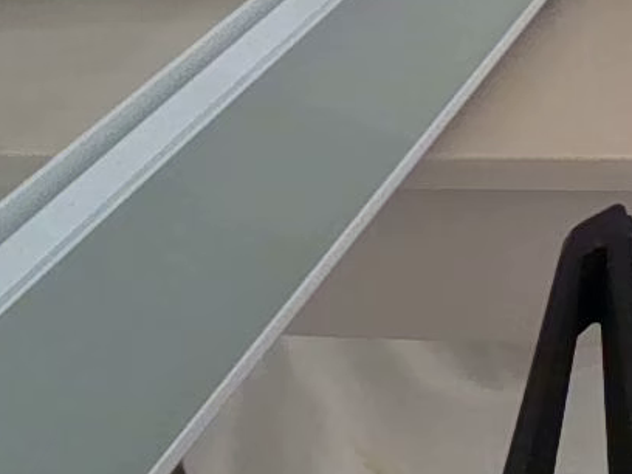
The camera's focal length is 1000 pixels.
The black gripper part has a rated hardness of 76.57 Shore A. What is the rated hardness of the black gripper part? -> 76.57 Shore A
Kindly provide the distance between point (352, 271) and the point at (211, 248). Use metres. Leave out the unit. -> 0.156
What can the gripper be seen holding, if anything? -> Nothing can be seen held in the gripper.
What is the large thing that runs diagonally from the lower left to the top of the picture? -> It is a flat, grey-green panel with a pale frame along its edges.
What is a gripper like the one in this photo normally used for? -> grasping and moving objects
